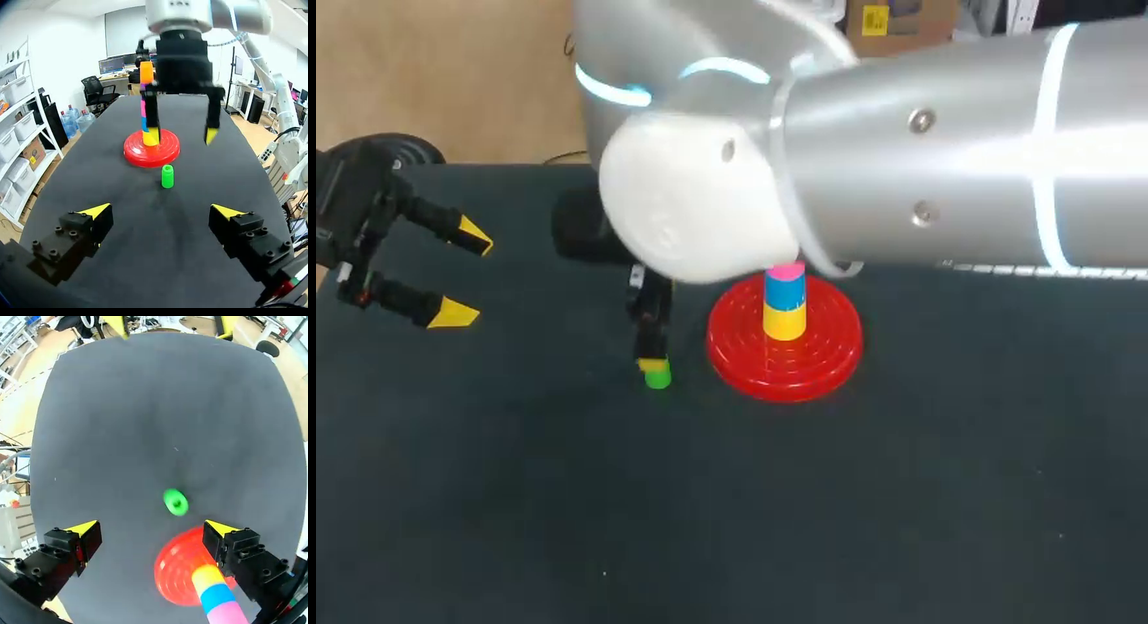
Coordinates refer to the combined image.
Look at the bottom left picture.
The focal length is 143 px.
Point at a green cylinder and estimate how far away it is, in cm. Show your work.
Position in the image: (176, 503)
Edges: (167, 508), (184, 496)
Span in pixels = √((184 - 167)² + (508 - 496)²) = 21 px
Physical span ≈ 2.4 cm
Distance = focal length · physical span / span in pixels = 143 · 2.4 / 21 = 16.3 cm
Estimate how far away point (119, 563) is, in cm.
20.3
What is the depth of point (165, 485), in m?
0.210
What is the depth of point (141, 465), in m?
0.213
